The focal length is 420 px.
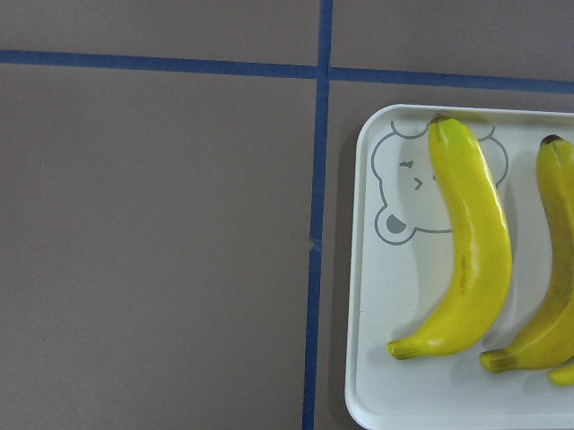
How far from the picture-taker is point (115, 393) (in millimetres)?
338

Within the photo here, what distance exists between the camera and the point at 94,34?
0.313m

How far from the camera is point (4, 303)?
32.6 centimetres

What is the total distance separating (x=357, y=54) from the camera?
0.326 metres

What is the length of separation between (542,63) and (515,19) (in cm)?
4.2

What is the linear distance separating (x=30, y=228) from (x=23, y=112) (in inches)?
3.50

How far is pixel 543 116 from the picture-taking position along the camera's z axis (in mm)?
333

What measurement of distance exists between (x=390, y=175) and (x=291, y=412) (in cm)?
21.3

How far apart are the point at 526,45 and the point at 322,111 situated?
0.174 m

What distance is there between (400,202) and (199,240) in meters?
0.164

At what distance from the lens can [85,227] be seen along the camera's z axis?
325mm

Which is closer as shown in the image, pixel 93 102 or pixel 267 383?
pixel 93 102

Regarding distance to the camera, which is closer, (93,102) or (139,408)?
(93,102)

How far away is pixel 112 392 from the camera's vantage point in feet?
1.106

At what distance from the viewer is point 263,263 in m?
0.336

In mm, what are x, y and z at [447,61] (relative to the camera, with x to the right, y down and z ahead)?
(127, -124, 331)

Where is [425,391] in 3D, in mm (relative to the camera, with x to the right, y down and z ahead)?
(117, 148, 352)

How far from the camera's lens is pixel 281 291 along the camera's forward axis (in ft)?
1.110

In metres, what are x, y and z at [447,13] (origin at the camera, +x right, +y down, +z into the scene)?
(0.126, -0.160, 0.328)

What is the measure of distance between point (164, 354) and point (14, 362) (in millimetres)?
118
